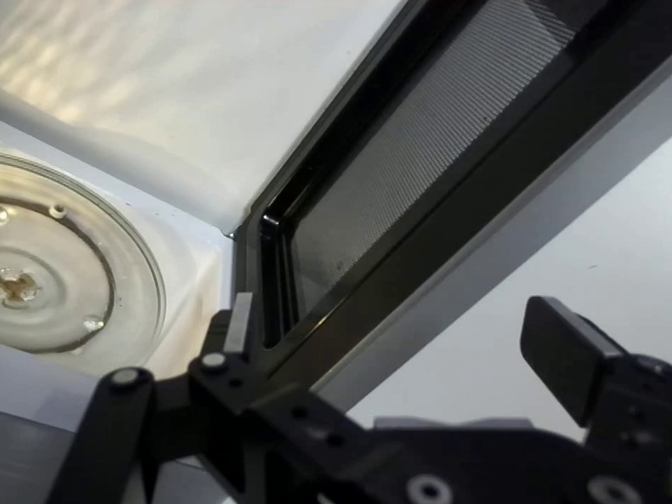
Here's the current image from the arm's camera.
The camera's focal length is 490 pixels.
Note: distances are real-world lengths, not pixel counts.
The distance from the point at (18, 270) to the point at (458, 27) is 16 inches.
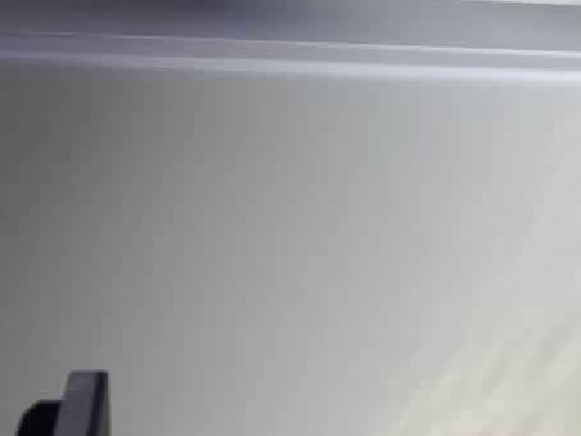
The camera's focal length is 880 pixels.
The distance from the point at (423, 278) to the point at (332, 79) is 4 inches.
